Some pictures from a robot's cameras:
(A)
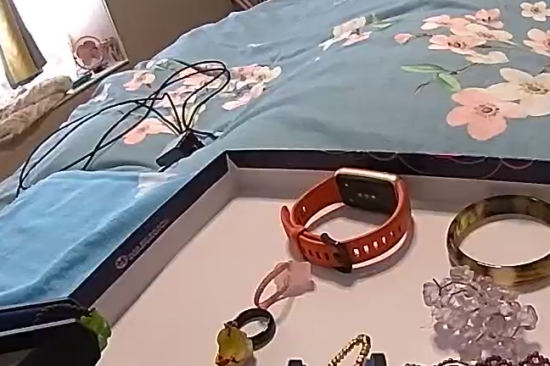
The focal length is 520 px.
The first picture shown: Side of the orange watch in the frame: right.
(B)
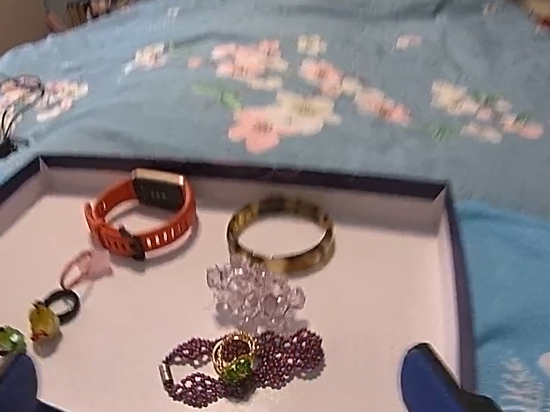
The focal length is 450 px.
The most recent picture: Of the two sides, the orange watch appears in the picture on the left.
